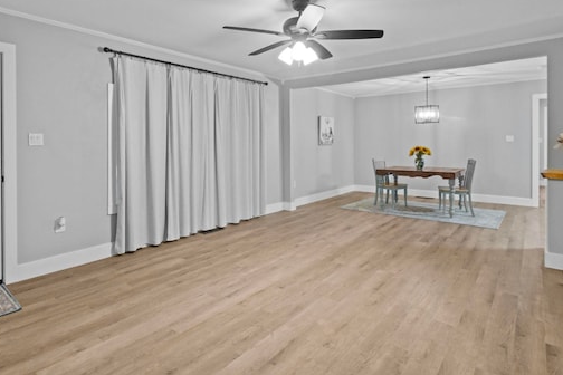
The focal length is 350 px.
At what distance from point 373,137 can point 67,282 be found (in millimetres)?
7498

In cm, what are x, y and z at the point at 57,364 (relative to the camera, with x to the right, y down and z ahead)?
(-128, 101, 196)

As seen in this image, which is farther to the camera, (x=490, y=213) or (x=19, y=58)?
(x=490, y=213)

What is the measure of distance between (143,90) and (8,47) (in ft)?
4.45

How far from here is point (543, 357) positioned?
2216mm

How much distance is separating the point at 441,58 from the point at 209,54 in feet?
10.00

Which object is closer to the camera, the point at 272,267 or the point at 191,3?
the point at 191,3

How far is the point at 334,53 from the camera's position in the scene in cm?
465

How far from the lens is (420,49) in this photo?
4.54 m

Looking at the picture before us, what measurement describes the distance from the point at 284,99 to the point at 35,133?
4166 millimetres

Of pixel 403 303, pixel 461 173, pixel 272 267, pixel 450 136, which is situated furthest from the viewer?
pixel 450 136

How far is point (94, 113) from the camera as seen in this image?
362 centimetres

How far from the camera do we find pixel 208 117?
4.87 metres

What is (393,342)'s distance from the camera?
7.65 feet

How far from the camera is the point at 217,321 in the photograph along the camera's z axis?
251 centimetres

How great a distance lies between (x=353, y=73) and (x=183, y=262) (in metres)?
3.77

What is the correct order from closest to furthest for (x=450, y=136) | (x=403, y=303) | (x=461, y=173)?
(x=403, y=303) → (x=461, y=173) → (x=450, y=136)

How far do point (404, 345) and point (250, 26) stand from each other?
10.2ft

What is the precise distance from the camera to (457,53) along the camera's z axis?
4560 millimetres

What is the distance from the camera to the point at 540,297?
10.1 ft

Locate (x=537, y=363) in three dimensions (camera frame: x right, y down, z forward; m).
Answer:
(1.42, 0.97, 2.16)

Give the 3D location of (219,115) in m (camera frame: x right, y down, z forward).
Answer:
(-0.91, -1.05, 5.00)
